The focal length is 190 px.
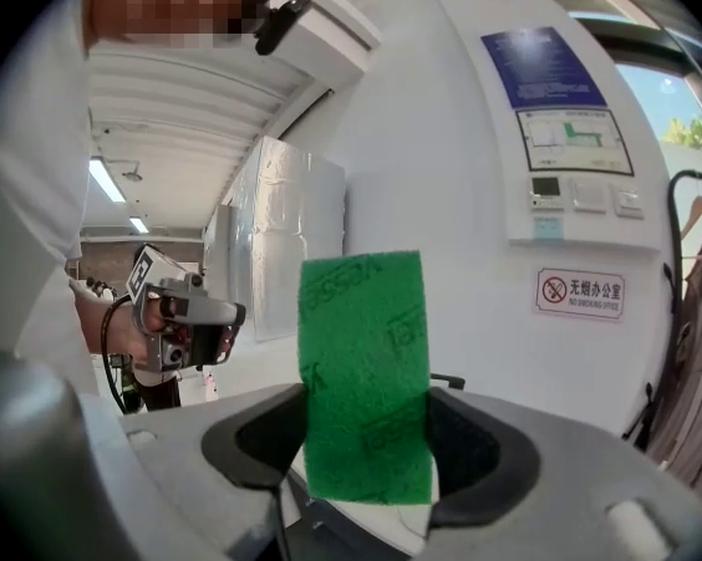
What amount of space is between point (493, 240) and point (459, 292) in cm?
17.8

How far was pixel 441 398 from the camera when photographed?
0.209ft

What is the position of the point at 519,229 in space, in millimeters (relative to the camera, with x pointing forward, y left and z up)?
(349, -409, 132)

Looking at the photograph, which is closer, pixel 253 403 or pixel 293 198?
pixel 253 403

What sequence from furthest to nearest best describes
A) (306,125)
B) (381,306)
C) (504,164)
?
(306,125) > (504,164) > (381,306)

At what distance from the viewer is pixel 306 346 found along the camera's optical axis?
3.41 inches

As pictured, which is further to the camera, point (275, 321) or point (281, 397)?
point (275, 321)

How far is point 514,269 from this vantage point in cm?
38.8

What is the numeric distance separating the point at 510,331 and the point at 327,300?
1.779 ft

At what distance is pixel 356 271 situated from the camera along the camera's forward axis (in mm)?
91

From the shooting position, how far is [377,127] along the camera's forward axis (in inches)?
27.73

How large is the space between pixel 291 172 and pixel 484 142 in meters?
0.641

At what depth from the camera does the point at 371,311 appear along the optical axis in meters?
0.086

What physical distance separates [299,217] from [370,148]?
0.454 m

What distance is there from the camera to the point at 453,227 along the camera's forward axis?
0.507 meters

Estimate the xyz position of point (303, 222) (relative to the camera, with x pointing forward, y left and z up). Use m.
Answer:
(0.643, 0.170, 0.207)

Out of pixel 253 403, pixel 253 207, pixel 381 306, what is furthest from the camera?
pixel 253 207

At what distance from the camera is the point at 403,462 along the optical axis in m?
0.065

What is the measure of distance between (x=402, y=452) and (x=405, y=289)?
0.081m

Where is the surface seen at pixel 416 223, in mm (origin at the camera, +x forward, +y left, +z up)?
(592, -217, 195)

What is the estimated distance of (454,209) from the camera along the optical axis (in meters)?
0.502

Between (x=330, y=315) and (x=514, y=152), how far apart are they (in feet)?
2.046

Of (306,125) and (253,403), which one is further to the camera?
(306,125)
